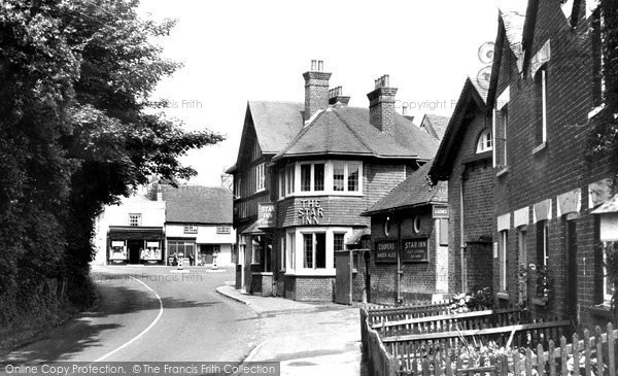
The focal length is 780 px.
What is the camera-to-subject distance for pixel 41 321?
23.7 meters

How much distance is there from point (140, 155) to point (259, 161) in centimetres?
1448

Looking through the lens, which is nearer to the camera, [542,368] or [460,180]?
[542,368]

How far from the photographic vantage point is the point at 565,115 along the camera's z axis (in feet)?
40.0

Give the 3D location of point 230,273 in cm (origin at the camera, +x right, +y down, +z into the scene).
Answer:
(-674, 732, 6688)

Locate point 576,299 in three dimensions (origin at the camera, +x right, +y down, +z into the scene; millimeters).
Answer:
(4225, 1758, 12352)

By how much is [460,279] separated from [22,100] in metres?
14.0

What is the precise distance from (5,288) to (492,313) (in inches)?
500

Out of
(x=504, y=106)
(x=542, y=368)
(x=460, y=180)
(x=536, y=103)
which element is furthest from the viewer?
(x=460, y=180)

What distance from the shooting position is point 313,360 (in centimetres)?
1620

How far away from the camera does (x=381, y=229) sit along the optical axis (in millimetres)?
32031

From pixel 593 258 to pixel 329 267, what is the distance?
1012 inches

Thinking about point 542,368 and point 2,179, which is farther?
point 2,179

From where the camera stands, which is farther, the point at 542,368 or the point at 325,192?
the point at 325,192

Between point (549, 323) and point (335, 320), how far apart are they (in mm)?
14726

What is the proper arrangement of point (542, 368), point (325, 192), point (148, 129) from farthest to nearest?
point (325, 192)
point (148, 129)
point (542, 368)

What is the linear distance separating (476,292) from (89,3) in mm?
14347

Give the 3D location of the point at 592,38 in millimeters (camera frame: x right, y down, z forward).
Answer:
(3844, -2023, 10586)

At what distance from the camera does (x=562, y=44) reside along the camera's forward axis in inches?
490

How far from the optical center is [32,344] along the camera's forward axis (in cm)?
2034

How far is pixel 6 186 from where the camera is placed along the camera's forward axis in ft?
59.4

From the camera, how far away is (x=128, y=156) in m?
28.1

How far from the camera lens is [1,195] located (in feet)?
60.2
